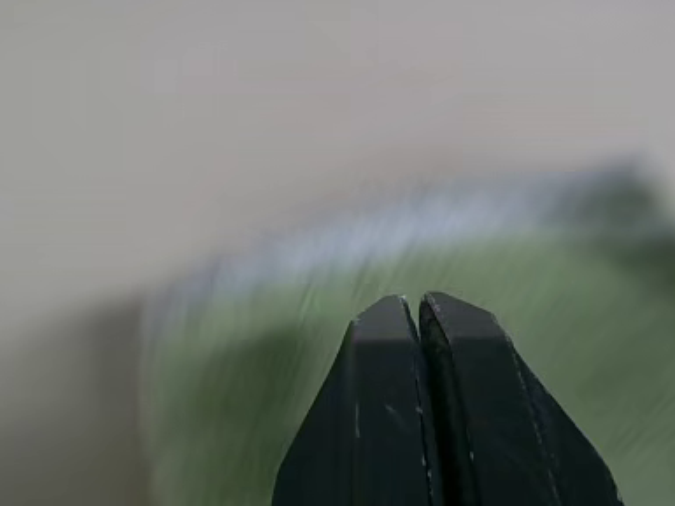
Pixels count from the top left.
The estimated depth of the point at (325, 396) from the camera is 0.07m.
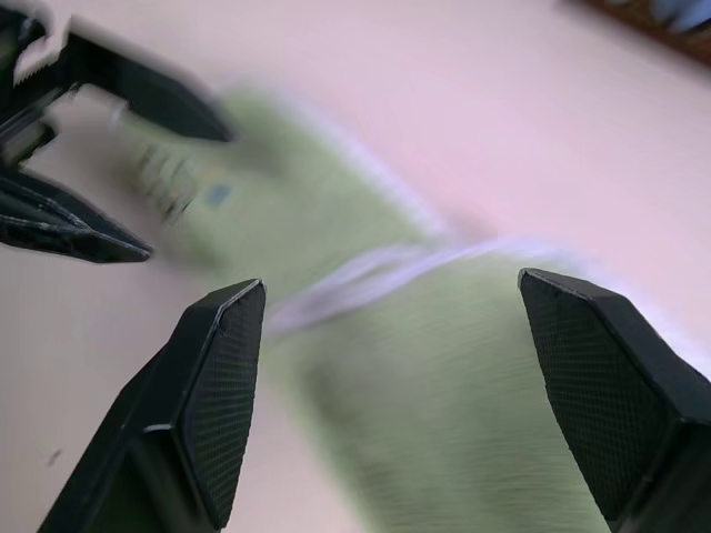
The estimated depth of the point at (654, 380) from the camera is 0.06m.
